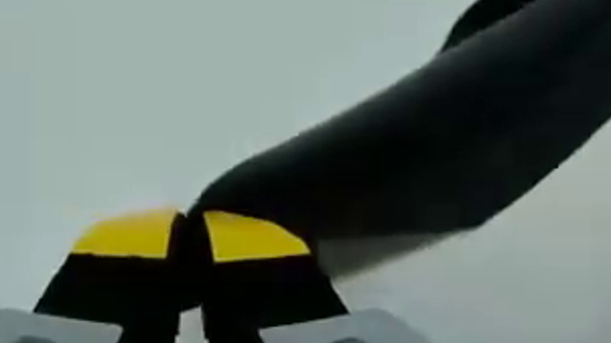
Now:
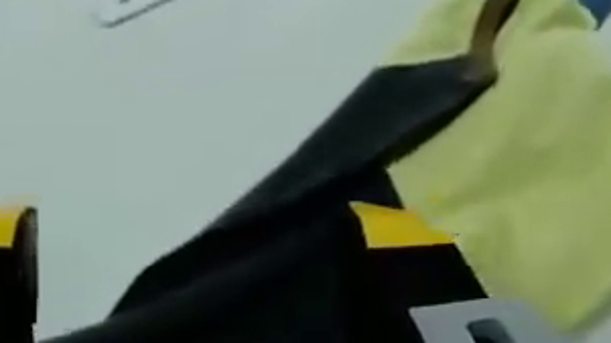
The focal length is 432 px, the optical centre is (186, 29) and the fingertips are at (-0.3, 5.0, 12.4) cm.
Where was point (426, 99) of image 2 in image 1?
out of view
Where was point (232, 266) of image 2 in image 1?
out of view
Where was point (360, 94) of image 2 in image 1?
out of view
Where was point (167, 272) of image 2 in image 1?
[478, 20]
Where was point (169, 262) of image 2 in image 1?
[481, 8]
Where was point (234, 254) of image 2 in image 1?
out of view
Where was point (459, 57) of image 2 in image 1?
out of view
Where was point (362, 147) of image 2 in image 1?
out of view
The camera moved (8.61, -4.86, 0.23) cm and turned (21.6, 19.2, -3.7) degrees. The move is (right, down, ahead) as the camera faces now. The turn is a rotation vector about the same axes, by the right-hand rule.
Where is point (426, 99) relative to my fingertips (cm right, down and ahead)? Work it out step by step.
In image 1: out of view, so can't triangulate
Estimated depth ≈ 23.0 cm
Right of the camera ≈ 14.5 cm
Down from the camera ≈ 4.2 cm
From the fingertips = (right, down, depth) − fingertips = (14.5, 4.2, 23.0) − (-0.3, 5.0, 12.4) = (14.8, -0.8, 10.6) cm
Would closing now pinch that exact spot? no
